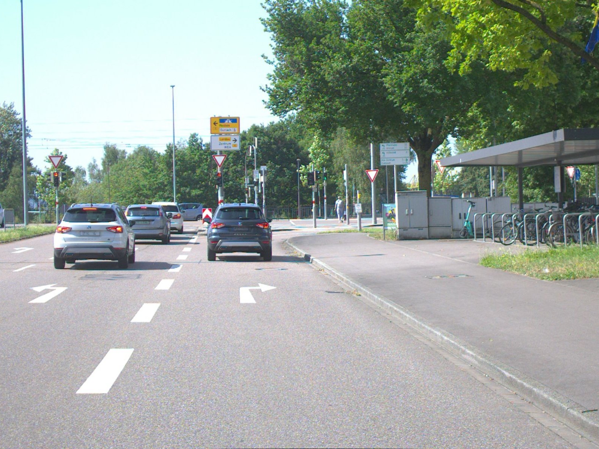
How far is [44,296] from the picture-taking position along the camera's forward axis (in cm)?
2113

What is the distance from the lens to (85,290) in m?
22.6

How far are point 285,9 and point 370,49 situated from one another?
3502mm

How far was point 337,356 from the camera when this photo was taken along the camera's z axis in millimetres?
13067

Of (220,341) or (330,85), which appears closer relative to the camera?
(220,341)

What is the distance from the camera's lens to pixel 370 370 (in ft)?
39.2

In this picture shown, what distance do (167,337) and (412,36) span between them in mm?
30514

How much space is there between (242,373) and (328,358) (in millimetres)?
1430

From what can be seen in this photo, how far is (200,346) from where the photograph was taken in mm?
13941

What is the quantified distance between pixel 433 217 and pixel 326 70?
6477 millimetres

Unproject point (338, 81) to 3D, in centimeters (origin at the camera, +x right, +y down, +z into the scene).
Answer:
(135, -495, 4478)

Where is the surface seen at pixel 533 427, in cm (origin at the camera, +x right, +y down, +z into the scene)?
(162, 139, 886)

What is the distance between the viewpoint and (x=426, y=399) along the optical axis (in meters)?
10.4

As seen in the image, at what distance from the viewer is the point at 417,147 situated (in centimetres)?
4356

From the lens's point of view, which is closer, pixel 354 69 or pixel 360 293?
pixel 360 293

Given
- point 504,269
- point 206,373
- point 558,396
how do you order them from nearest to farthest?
point 558,396 < point 206,373 < point 504,269

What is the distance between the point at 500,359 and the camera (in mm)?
11977

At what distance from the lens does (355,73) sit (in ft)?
141

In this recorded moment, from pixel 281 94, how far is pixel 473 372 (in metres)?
37.7

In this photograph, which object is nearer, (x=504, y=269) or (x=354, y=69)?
(x=504, y=269)

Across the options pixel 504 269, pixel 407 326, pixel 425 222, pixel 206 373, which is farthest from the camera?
pixel 425 222

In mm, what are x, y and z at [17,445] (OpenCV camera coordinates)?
(-1797, 1404, 8198)

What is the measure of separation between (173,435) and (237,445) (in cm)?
57
